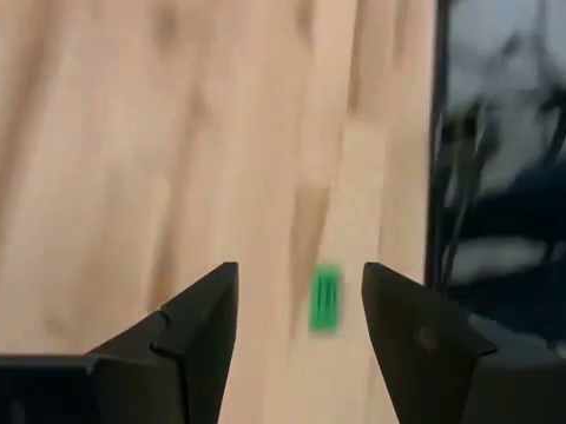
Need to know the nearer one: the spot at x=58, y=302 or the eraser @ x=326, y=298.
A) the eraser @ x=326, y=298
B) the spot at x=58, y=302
B
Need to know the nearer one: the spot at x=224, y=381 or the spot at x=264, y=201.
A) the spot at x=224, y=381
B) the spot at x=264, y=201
A
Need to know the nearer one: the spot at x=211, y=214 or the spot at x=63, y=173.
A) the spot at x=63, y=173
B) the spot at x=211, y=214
A
